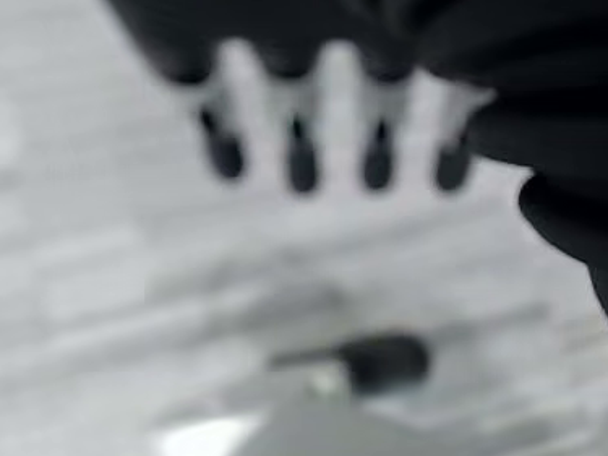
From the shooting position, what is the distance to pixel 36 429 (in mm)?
535

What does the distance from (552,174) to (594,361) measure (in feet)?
1.895

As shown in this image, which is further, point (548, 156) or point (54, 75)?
point (54, 75)

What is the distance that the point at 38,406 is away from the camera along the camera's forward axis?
0.540 metres

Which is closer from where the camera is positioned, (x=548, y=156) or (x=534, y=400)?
(x=548, y=156)

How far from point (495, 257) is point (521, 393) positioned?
0.521 ft

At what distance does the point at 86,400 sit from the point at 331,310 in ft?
0.875

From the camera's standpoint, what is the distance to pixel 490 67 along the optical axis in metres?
0.072

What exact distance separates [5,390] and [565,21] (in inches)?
24.33

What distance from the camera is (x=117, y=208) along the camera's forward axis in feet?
1.933

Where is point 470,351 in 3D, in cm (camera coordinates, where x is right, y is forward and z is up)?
(18.9, 54.8, -14.0)

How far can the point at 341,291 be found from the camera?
562mm

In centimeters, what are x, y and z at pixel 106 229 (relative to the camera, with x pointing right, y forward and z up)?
(-21.2, 58.3, -0.4)

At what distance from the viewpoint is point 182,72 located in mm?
119

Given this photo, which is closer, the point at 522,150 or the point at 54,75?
the point at 522,150

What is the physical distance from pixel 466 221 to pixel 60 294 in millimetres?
454

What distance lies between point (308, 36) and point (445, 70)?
1.47 inches

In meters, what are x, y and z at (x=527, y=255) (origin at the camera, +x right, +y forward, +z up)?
(0.267, 0.578, -0.032)

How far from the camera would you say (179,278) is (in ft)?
1.863

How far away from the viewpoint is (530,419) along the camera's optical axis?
1.738ft

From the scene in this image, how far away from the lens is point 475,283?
0.568 metres
